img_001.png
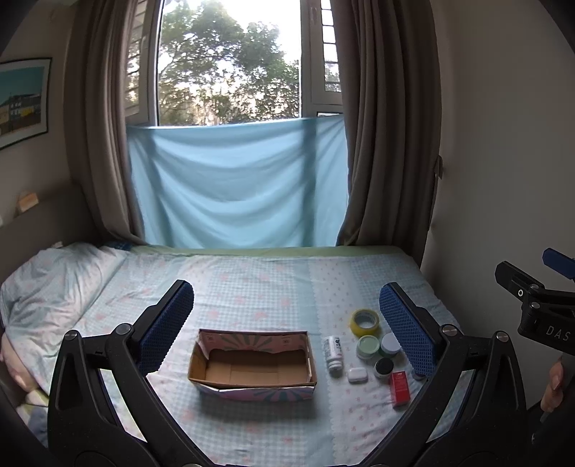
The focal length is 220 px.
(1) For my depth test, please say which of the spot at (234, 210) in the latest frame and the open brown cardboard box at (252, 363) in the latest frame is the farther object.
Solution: The spot at (234, 210) in the latest frame
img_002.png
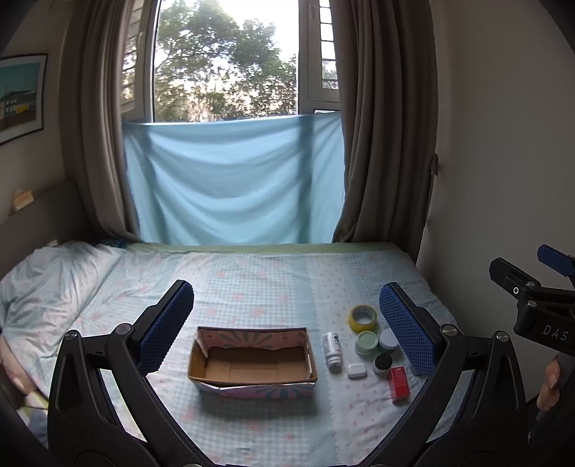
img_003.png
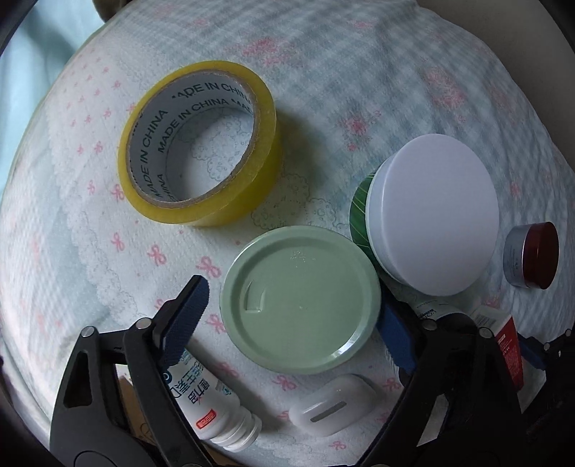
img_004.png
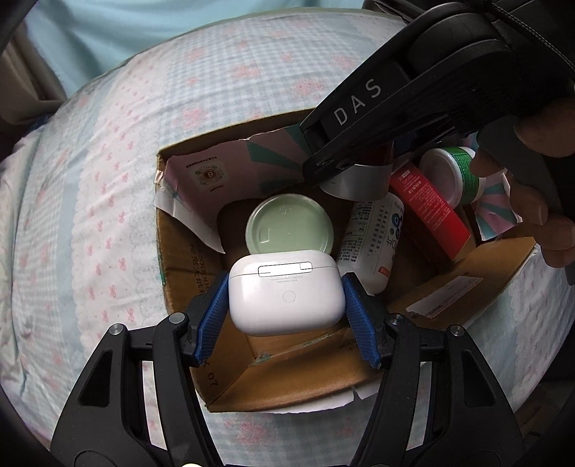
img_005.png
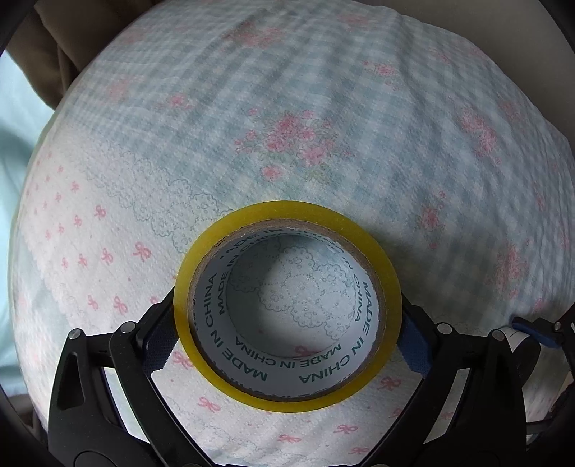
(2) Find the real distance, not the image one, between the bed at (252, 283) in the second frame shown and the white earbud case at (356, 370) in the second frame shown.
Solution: 52.4 cm
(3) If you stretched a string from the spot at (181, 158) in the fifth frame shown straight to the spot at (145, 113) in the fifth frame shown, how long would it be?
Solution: 7.0 cm
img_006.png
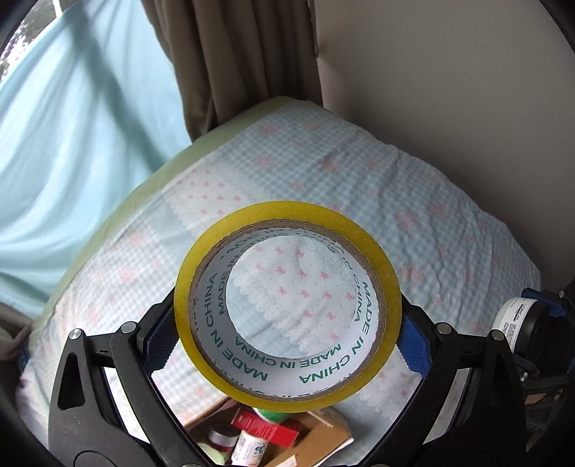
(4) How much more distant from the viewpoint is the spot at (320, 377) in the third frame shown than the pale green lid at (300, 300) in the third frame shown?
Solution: 3.1 cm
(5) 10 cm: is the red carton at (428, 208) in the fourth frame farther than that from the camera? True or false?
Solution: True
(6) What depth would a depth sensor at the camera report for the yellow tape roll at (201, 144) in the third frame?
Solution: 13.6 cm
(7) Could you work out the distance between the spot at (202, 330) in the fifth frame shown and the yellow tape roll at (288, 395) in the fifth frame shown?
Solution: 4.8 cm
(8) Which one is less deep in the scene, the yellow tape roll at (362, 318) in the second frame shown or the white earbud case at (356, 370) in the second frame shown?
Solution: The white earbud case
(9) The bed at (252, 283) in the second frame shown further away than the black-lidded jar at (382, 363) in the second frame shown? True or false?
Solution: True
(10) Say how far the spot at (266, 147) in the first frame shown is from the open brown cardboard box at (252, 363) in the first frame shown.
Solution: 99.2 cm
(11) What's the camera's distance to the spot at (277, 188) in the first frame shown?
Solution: 120.9 cm
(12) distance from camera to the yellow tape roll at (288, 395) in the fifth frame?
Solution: 7.4 cm
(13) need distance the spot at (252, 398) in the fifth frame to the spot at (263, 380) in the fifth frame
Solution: 1.3 cm
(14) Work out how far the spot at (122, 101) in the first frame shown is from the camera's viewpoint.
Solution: 83.4 cm
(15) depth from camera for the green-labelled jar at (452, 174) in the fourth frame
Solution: 16.8 cm
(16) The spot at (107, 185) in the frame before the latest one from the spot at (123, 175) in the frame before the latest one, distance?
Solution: 1.9 cm
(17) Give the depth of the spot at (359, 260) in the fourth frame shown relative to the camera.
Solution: 16.3 cm
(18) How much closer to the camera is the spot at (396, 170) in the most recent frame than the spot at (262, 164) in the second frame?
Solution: 67.6 cm
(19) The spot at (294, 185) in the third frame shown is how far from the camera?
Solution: 12.9 cm
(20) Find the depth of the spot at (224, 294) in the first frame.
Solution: 81.5 cm
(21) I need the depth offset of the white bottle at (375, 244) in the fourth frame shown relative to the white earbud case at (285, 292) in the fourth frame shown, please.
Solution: 6.6 cm
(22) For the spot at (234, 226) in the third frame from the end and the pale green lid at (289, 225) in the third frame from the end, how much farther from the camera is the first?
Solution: 3.7 cm
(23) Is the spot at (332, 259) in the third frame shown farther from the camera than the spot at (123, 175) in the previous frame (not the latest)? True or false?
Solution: False
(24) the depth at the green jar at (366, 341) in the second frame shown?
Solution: 56.9 cm
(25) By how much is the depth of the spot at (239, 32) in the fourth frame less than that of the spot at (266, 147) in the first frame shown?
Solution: 77.2 cm
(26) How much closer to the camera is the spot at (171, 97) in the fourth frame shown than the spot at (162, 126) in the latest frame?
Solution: 38.1 cm
